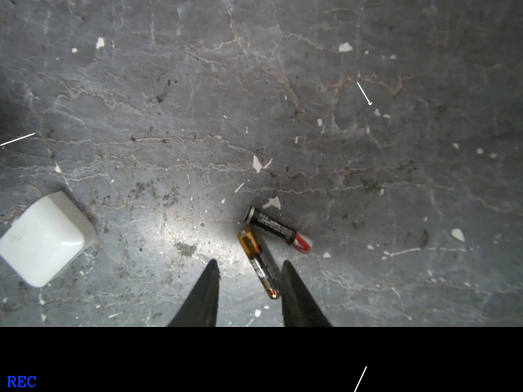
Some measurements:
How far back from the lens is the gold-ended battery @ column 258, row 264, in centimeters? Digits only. 11.2
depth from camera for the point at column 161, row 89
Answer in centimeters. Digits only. 10.7
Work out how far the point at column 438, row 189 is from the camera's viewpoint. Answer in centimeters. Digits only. 10.7
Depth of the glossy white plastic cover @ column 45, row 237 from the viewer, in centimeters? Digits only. 10.8
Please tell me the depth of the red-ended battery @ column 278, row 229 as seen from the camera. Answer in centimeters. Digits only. 10.8
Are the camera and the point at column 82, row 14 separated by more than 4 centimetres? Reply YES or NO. YES
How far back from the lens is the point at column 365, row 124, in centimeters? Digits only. 10.4
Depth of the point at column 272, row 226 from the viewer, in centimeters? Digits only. 10.9
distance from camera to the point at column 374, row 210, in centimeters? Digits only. 11.0
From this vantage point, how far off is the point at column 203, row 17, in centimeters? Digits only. 10.1
